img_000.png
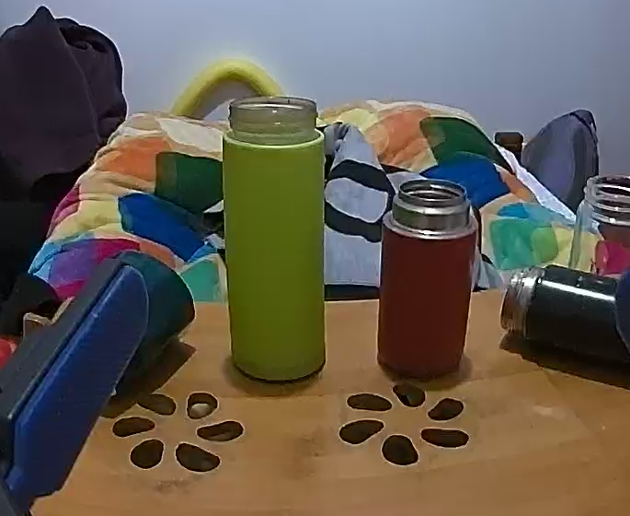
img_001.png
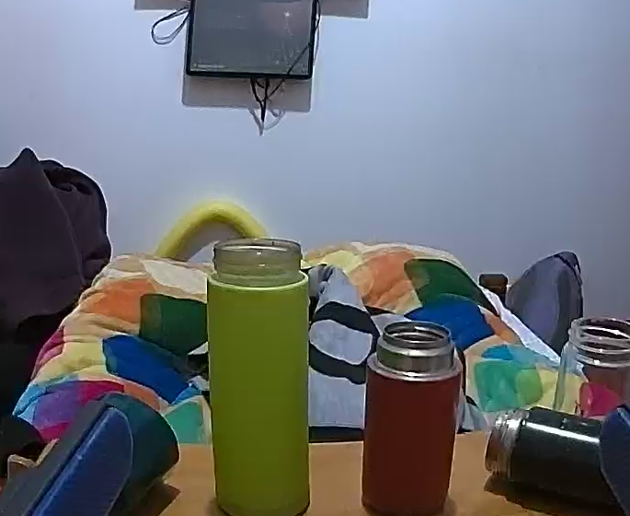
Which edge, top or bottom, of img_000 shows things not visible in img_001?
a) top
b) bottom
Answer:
b) bottom
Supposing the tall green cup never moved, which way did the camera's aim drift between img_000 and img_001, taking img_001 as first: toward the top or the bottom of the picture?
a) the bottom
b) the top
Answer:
a) the bottom
